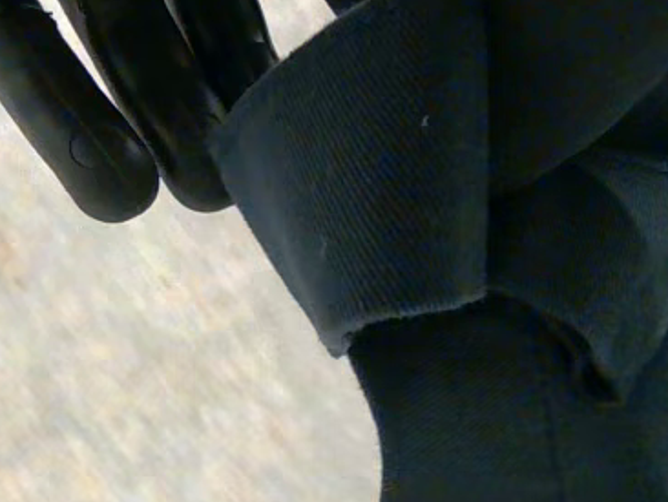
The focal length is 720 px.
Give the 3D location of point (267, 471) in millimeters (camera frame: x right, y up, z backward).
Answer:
(-61, -198, -651)

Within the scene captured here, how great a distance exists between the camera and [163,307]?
2.065ft

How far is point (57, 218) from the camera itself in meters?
0.61

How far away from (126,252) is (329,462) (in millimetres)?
266

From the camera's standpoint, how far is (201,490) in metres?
0.63

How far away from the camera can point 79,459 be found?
0.60 meters

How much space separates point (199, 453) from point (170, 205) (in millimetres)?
222

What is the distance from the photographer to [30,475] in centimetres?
59.3

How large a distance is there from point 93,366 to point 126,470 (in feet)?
0.31

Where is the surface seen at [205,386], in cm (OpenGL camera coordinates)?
(-11.5, -12.0, -63.8)

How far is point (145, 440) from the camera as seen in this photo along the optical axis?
0.62 m

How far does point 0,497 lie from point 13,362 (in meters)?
0.11

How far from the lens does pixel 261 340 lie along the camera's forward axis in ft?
2.15

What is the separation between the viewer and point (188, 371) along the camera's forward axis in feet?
2.08

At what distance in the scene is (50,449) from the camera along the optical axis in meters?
0.60

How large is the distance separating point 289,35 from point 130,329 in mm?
318

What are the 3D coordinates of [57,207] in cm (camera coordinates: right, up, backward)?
(-24.0, 3.8, -60.6)

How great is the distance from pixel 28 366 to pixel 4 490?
4.09 inches
